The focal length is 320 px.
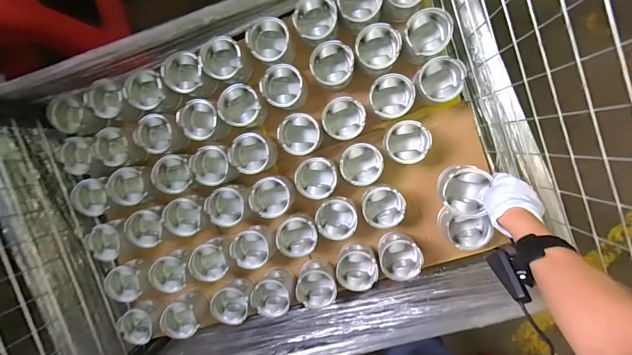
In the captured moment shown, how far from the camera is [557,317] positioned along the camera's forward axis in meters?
0.342

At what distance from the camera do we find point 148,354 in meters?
0.819

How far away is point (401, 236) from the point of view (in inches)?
28.20

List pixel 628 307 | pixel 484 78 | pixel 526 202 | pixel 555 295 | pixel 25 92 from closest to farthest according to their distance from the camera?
pixel 628 307
pixel 555 295
pixel 526 202
pixel 484 78
pixel 25 92

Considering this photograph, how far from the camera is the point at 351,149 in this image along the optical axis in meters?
0.683

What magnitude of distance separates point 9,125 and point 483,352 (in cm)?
146.1

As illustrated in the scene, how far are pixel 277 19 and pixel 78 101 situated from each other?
0.506 metres

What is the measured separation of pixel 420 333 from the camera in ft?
1.906

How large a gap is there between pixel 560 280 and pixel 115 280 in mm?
898

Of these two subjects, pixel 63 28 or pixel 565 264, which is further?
pixel 63 28

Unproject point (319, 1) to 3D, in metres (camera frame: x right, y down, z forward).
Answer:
(0.008, -0.371, 0.668)

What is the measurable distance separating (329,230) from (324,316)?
213 mm

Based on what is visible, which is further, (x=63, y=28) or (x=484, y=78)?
(x=63, y=28)

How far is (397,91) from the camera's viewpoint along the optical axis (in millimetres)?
707

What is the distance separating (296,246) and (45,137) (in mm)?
682

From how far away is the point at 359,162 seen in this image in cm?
73.1

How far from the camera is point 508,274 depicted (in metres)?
0.428

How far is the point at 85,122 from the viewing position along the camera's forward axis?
75.5cm

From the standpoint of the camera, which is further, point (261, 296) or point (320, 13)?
point (261, 296)

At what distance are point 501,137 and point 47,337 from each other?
100.5 cm

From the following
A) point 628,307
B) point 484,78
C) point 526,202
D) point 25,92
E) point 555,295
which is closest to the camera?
point 628,307

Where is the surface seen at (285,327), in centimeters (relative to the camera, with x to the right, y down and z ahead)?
(-7.4, 36.8, 77.9)

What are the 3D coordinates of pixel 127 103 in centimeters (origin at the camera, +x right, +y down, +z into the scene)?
(-43.1, -17.0, 72.5)
